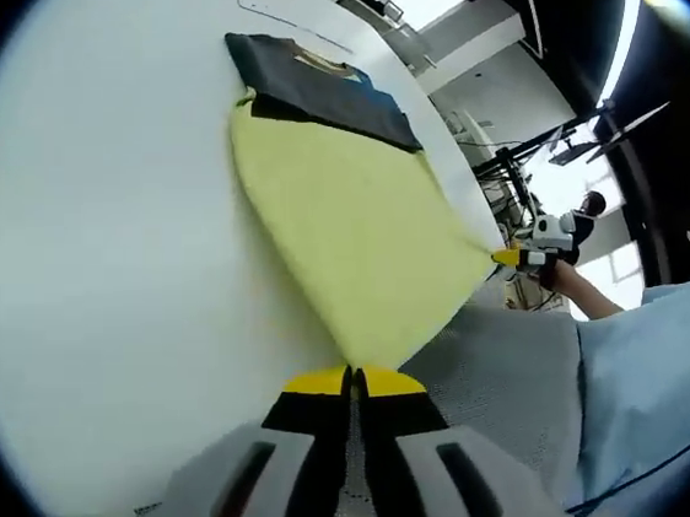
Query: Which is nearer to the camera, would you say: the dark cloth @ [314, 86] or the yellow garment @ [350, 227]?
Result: the yellow garment
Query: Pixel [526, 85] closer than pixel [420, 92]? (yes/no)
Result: no
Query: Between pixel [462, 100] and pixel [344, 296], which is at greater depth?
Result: pixel [462, 100]
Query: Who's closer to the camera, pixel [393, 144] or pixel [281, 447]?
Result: pixel [281, 447]
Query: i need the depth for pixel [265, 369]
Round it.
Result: 0.14 m
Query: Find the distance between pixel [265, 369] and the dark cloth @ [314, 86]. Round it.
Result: 0.31 m
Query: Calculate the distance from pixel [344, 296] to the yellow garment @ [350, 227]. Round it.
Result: 0.06 m
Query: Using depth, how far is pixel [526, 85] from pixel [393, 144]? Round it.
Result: 5.23 m
